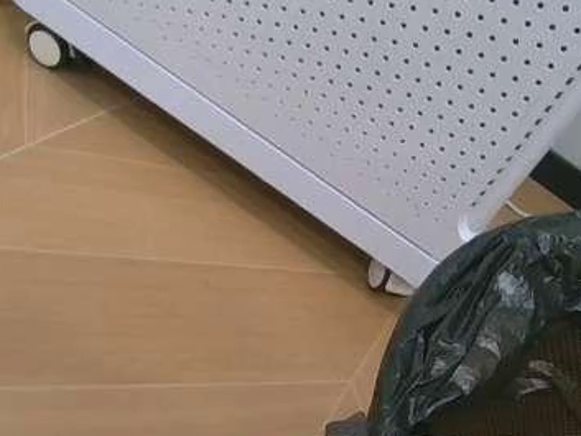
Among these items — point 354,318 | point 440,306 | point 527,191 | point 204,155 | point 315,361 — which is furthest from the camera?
point 527,191

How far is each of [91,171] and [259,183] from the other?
0.193m

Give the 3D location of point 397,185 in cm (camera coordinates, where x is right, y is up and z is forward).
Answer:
(10.2, 3.1, 62.0)

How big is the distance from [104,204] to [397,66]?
0.313m

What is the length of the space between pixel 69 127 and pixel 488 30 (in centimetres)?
44.2

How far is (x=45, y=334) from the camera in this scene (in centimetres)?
52.9

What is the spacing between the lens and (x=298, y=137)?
0.648 meters

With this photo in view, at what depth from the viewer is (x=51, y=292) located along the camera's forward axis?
22.09 inches

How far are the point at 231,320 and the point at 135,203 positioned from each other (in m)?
0.162

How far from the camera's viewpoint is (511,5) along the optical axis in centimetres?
50.6

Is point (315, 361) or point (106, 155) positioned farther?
point (106, 155)

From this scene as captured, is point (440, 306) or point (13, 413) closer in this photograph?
point (440, 306)

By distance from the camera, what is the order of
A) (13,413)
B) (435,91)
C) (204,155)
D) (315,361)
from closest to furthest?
(13,413) → (435,91) → (315,361) → (204,155)

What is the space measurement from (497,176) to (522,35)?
125 millimetres

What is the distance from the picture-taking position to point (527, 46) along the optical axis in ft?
1.680

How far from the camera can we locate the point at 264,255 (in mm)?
695

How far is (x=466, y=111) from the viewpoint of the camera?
55.8 cm

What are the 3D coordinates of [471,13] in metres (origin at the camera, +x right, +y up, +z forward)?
(0.145, 0.162, 0.523)

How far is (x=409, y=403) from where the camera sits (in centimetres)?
19.4

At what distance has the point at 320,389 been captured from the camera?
593mm

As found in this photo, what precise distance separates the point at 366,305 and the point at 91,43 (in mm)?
402

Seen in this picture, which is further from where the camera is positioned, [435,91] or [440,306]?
[435,91]

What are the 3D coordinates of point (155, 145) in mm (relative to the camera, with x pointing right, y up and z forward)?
(-151, 80, 757)
